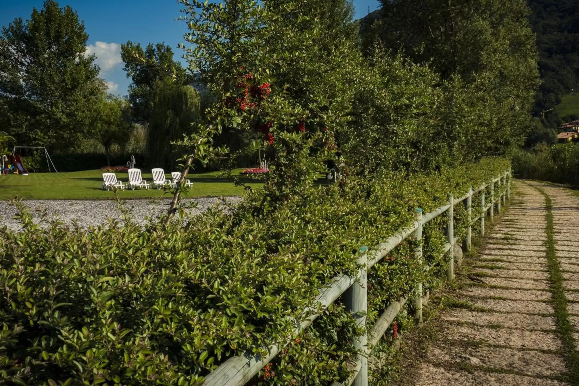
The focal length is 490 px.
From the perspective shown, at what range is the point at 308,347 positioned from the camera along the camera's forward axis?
2.35 metres

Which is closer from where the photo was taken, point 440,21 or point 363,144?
point 363,144

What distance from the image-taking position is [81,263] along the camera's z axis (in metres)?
1.85

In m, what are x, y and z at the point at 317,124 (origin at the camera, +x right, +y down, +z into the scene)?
(0.33, -0.79, 5.68)

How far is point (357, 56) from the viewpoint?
8.69m

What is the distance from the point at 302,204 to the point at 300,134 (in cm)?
57

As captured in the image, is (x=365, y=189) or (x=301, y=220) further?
(x=365, y=189)

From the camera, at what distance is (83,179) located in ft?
103

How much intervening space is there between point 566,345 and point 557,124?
2584 inches

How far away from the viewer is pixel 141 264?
1.91 m

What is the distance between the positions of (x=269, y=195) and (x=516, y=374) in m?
2.39

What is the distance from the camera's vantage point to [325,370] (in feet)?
8.34

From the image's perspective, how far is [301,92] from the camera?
501cm

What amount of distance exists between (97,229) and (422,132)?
6.97 metres

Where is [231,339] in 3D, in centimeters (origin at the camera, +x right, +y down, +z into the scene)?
(-20, 50, 168)

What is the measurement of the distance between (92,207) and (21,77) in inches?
1654

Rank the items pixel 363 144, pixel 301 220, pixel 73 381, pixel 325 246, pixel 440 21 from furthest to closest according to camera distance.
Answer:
pixel 440 21
pixel 363 144
pixel 301 220
pixel 325 246
pixel 73 381

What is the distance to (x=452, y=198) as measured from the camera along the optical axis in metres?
6.32

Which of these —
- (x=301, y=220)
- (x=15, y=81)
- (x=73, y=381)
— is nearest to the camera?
(x=73, y=381)

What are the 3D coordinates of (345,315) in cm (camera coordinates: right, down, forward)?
(31, 68, 273)

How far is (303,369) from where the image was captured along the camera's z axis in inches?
90.4

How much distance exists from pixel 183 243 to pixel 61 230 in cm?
58
